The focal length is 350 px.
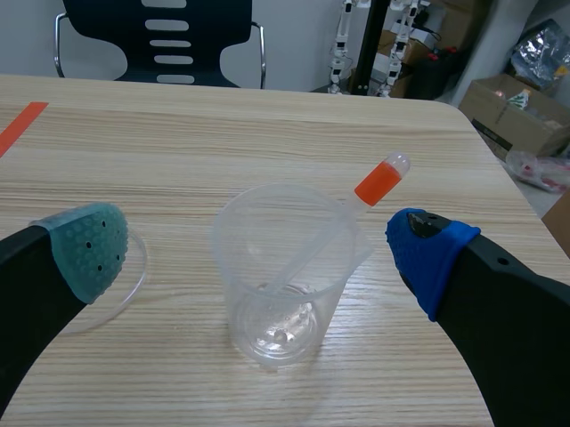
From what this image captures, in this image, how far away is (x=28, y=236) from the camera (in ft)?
0.253

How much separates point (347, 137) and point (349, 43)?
4.774 feet

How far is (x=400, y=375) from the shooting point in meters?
0.228

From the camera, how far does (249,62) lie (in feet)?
5.141

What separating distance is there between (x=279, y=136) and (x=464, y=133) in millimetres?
242

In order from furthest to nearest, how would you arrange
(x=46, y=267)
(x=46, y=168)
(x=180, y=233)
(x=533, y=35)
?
1. (x=533, y=35)
2. (x=46, y=168)
3. (x=180, y=233)
4. (x=46, y=267)

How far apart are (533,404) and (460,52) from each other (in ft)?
7.671

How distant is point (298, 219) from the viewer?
204 mm

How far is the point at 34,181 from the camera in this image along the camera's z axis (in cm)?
31.6

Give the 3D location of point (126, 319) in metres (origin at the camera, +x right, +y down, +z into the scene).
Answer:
(-0.112, 0.074, 0.236)

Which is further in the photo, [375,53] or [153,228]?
[375,53]

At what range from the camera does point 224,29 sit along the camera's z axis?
36.93 inches

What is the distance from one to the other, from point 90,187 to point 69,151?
2.50 inches

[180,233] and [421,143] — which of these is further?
[421,143]

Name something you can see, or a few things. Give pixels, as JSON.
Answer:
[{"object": "dropper", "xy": [343, 218]}, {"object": "clear plastic beaker", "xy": [282, 272]}]

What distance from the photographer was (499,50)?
1.831 metres

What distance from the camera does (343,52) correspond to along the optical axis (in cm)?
164.2

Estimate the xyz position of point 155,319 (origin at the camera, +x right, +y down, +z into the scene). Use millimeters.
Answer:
(-93, 74, 238)
